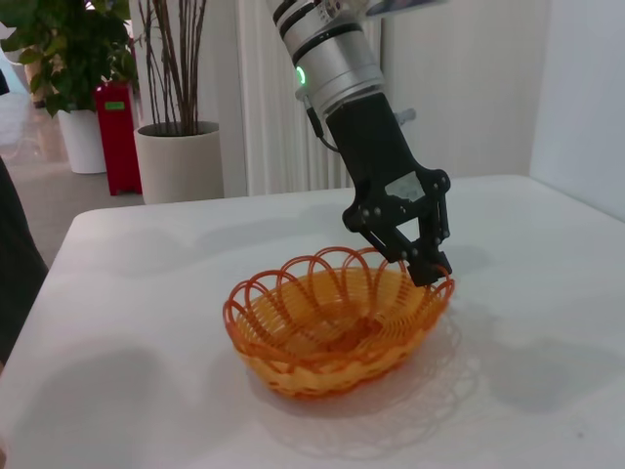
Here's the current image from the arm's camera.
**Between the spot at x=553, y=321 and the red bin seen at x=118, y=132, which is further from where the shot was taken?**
red bin seen at x=118, y=132

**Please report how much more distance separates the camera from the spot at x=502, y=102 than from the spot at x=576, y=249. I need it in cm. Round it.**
55

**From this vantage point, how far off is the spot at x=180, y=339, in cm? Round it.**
42

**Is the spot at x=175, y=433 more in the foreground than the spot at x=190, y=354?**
Yes.

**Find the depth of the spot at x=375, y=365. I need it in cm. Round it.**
35

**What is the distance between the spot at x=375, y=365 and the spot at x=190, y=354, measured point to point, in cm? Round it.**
13

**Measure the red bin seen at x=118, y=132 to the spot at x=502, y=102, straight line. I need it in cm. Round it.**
254

